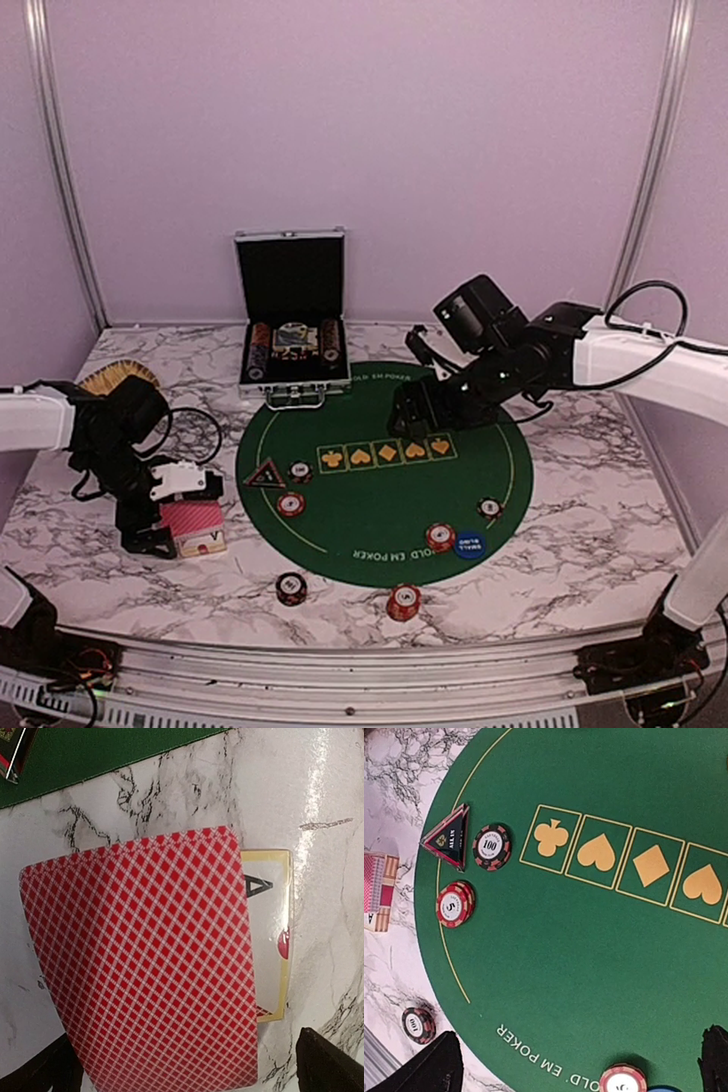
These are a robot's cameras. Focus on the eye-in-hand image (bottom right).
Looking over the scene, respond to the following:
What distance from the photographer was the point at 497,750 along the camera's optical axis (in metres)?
0.292

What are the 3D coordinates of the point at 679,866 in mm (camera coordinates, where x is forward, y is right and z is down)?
(222, 104, -34)

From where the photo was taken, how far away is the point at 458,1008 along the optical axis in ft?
0.955

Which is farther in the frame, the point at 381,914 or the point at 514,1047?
the point at 381,914

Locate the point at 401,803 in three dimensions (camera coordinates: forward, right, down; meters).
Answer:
(0.344, -0.186, -0.132)

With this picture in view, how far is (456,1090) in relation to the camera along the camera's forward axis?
0.296 ft

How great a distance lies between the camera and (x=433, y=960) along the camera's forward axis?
1.001 ft

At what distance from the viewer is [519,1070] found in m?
0.264

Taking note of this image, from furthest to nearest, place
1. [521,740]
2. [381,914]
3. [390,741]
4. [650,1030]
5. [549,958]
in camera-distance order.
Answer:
[390,741] > [381,914] > [521,740] > [549,958] > [650,1030]

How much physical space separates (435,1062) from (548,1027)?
0.188 m

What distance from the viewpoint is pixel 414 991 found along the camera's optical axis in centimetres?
31.7

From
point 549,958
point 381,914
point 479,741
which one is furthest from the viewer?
point 381,914

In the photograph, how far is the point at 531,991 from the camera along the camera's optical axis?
26.3 centimetres

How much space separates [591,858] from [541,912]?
6.3 cm

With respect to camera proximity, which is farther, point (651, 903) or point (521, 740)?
point (521, 740)

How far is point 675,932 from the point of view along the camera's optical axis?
221 mm

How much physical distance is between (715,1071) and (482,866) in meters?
0.251

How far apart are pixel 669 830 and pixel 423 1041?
1.038 feet

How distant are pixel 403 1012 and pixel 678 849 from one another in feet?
1.045

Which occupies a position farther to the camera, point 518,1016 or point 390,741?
point 390,741

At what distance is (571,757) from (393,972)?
307mm

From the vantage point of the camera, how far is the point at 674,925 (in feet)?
0.728

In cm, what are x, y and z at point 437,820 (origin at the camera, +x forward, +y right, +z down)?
(31.4, -12.2, -9.6)
